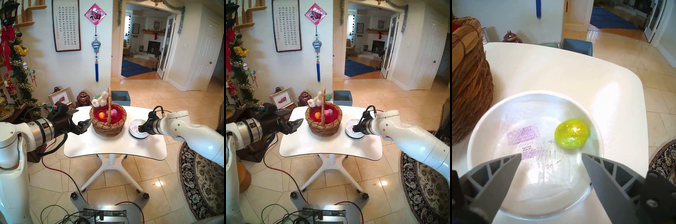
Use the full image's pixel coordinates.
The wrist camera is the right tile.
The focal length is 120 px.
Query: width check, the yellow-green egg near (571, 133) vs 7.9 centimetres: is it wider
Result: no
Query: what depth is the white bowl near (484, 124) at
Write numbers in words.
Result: fourteen centimetres
